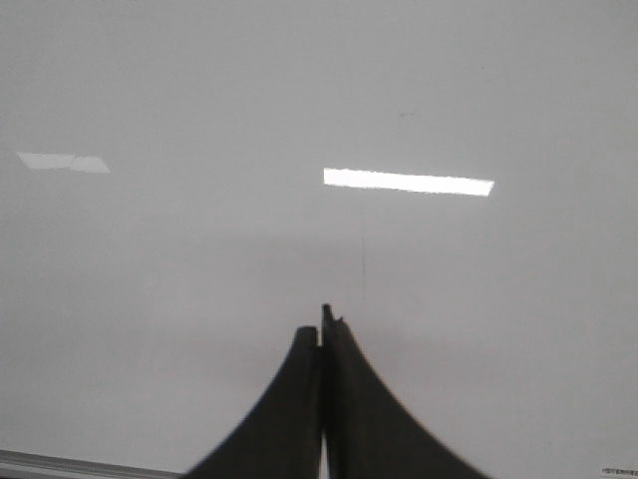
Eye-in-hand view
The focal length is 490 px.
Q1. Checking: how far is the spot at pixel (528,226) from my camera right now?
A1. 29.5 cm

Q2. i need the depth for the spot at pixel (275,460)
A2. 6.5 cm

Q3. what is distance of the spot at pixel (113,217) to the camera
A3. 32.4 cm

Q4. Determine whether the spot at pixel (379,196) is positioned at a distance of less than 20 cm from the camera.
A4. No

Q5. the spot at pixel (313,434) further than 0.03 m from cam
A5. Yes

